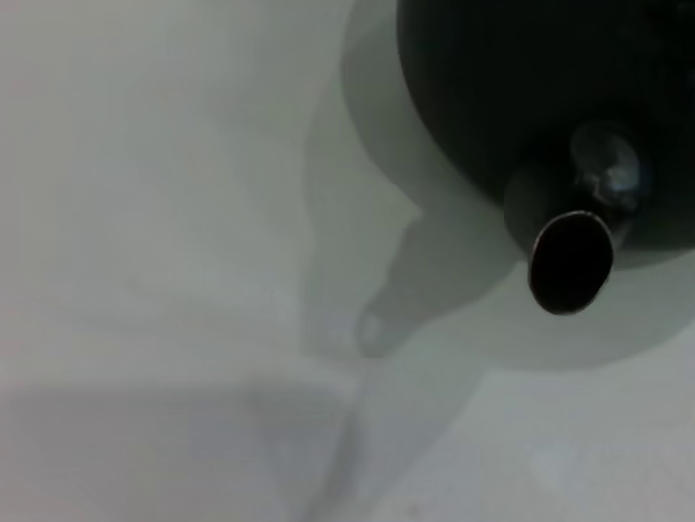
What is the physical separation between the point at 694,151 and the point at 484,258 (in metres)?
0.067

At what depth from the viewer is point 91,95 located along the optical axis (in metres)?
0.248

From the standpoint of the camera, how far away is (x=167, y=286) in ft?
0.735

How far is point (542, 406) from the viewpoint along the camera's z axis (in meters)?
0.213

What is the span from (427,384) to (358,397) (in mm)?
18

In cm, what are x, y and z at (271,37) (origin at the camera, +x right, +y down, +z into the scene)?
(-2.4, -7.0, 25.8)

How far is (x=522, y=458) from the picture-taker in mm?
208

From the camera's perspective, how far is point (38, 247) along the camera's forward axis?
0.747 feet

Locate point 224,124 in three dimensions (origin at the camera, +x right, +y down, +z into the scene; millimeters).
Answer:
(-37, -41, 245)

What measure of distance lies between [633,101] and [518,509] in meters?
0.099

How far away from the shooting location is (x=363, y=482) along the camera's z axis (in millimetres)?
204

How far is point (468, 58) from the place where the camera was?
0.190 m

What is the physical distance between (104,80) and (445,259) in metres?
0.117

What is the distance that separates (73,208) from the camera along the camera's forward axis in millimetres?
233

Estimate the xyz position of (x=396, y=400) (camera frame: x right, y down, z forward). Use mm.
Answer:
(12, 36, 213)

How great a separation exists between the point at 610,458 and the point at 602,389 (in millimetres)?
17

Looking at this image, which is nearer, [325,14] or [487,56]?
[487,56]

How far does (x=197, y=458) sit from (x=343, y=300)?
5.6 cm

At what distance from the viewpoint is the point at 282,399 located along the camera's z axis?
212 millimetres
